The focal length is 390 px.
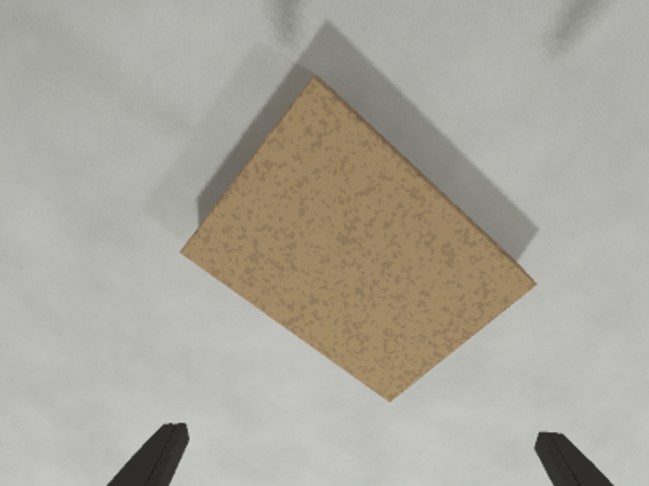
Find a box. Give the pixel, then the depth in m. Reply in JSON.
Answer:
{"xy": [354, 248], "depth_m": 0.172}

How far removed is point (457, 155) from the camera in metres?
0.178

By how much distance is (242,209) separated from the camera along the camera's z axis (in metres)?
0.169

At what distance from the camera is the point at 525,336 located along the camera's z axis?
8.32 inches

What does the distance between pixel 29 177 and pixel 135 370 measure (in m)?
0.122

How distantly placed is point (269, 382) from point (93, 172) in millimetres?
150

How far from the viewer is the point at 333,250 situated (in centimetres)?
17.3

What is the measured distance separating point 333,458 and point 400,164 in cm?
20.7

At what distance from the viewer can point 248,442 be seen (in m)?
0.258

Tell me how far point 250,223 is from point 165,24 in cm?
9.0

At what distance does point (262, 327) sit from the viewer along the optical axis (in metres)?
0.222

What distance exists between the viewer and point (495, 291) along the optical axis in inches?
6.86

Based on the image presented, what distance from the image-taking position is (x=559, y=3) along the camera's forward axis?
0.503 ft

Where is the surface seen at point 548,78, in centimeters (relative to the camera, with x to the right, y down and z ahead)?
(9.6, -7.0, 16.3)

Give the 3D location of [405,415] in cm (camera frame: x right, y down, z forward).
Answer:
(5.2, 11.0, 23.9)
